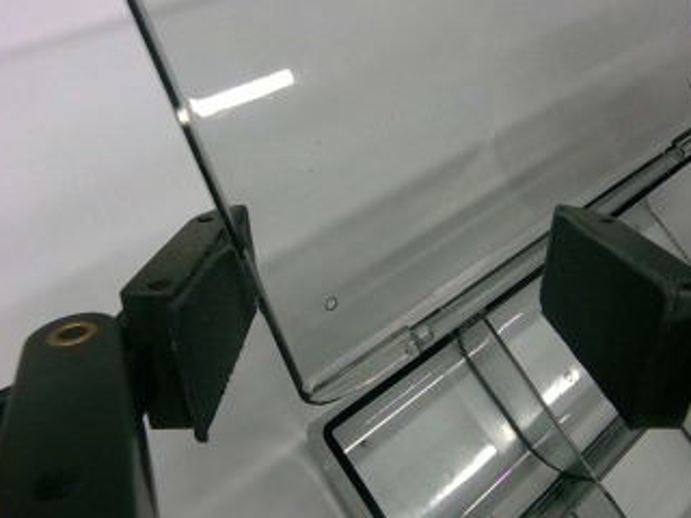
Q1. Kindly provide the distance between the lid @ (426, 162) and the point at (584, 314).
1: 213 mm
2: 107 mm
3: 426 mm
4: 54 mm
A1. 2

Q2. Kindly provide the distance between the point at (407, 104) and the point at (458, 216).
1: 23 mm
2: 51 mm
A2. 2

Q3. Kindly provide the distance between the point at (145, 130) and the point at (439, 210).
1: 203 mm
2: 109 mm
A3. 2

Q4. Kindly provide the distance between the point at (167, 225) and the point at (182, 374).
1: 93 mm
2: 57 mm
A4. 1

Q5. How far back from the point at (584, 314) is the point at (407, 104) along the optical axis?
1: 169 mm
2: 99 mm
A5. 2

